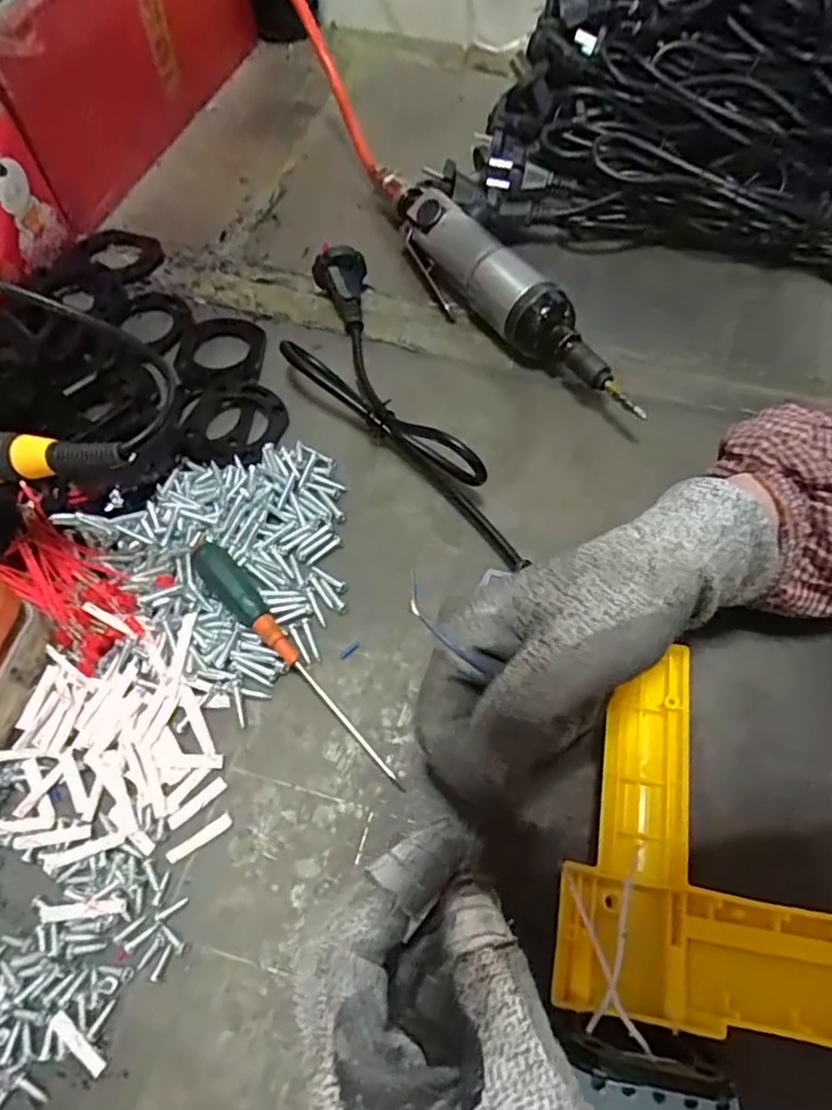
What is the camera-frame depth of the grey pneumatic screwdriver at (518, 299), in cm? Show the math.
Edges: (394, 209), (644, 413)
True span parallel to the image plane ~ 19.9 cm
Apparent span = sqrt((644 - 394)**2 + (413 - 209)**2) = 323 px
Focal length ~ 640 px
Depth = focal length * true span / apparent span = 640 * 19.9 / 323 = 39.4 cm
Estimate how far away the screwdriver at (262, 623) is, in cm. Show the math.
Edges: (192, 569), (401, 783)
True span parallel to the image plane ~ 13.7 cm
Apparent span = sqrt((401 - 192)**2 + (783 - 569)**2) = 299 px
Depth = focal length * true span / apparent span = 640 * 13.7 / 299 = 29.3 cm
